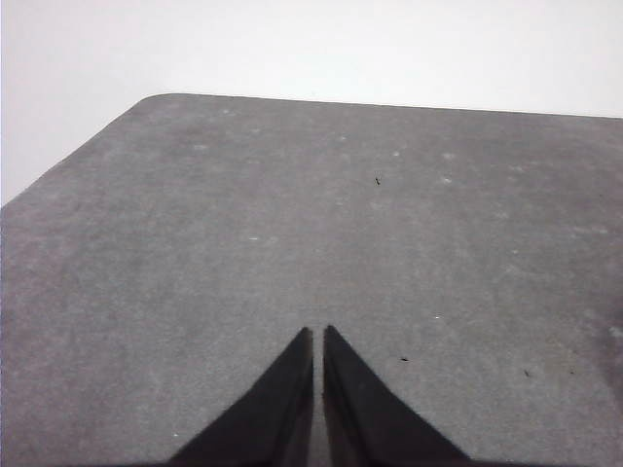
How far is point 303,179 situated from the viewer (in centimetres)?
47.7

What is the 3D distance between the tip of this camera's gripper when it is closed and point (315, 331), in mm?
169

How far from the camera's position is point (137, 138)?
55.2 centimetres

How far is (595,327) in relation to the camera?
30.4cm

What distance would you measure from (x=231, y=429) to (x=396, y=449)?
27 mm

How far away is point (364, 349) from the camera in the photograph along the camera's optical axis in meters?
0.277

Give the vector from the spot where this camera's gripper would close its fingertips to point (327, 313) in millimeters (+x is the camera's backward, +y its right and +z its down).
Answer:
(-180, 5, 25)

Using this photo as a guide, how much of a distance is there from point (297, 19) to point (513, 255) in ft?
1.548

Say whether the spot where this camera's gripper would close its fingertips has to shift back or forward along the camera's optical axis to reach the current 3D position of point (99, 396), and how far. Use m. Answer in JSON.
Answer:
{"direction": "forward", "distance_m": 0.118}

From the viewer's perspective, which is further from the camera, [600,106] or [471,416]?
[600,106]

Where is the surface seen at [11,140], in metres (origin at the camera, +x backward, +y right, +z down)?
(-0.740, -0.514, -0.156)

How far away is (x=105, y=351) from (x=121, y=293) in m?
0.054

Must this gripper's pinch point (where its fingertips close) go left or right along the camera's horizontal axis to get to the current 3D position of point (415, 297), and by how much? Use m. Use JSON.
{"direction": "right", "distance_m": 0.069}

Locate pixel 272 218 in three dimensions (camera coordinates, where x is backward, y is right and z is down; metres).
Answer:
(-0.405, -0.043, -0.014)

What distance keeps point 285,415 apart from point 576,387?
0.248 meters

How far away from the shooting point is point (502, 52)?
26.30 inches

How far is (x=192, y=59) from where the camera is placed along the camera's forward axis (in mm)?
678

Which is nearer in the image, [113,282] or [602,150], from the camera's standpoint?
[113,282]

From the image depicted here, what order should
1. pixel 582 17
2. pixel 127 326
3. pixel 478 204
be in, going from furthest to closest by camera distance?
pixel 582 17 > pixel 478 204 > pixel 127 326

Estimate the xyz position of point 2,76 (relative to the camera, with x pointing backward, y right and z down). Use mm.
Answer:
(-685, -491, -245)

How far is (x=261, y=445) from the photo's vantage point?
70 mm

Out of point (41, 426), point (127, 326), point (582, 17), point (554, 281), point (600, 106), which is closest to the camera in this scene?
point (41, 426)

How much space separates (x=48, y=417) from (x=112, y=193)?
252 millimetres

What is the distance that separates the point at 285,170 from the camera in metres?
0.494

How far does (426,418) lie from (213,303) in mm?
157

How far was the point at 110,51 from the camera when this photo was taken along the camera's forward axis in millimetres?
671
